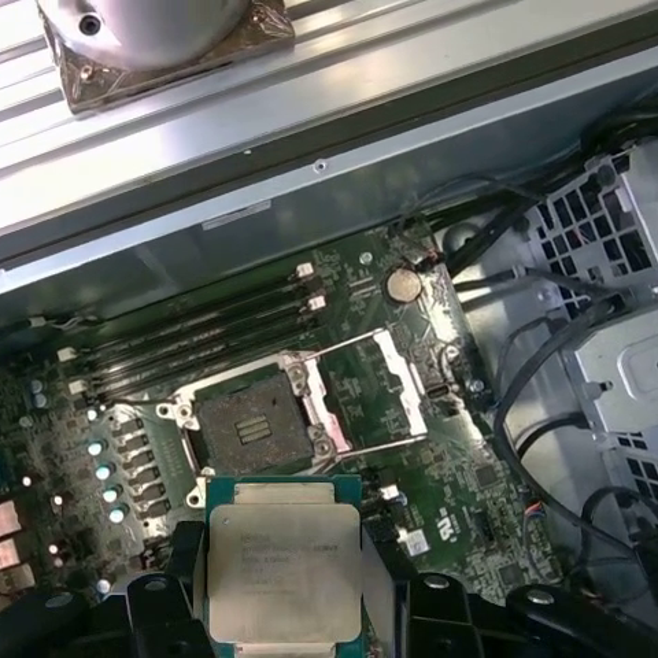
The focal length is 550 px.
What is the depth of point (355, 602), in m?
0.152
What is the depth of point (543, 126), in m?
0.247
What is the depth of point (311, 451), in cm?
31.9
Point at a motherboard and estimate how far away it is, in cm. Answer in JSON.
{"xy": [322, 362], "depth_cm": 32.7}
